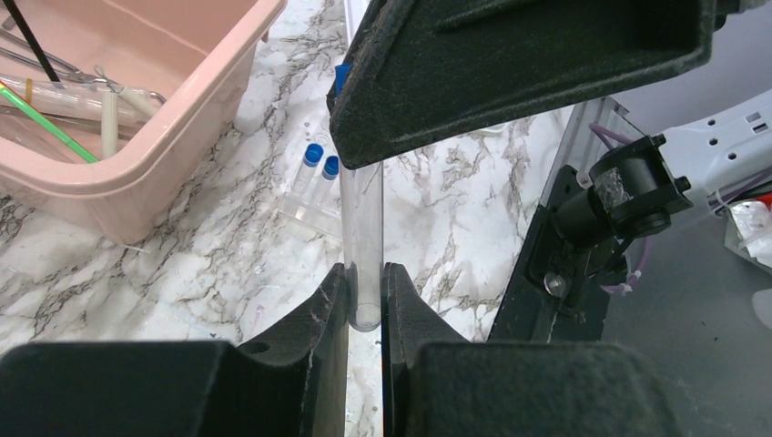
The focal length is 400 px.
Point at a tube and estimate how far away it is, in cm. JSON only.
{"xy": [360, 181], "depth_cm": 11.3}
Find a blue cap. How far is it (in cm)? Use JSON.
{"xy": [312, 157], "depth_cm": 29.7}
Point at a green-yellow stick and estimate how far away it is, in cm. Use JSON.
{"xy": [23, 106], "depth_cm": 26.7}
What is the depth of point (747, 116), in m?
0.321
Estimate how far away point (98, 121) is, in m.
0.306
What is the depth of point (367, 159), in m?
0.097
